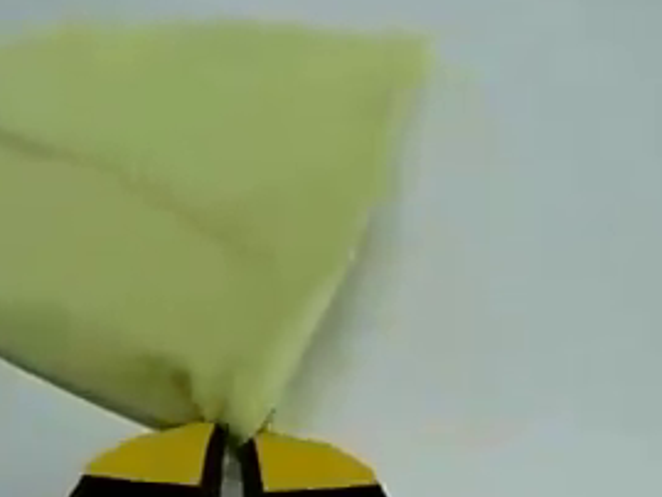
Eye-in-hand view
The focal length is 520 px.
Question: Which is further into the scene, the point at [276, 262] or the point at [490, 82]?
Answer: point at [490, 82]

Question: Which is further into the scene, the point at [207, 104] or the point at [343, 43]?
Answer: point at [343, 43]

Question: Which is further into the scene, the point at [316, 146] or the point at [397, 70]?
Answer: point at [397, 70]

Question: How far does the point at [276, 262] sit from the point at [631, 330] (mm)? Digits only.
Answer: 116

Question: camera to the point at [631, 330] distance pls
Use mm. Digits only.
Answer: 143

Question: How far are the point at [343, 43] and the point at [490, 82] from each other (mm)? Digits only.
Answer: 81

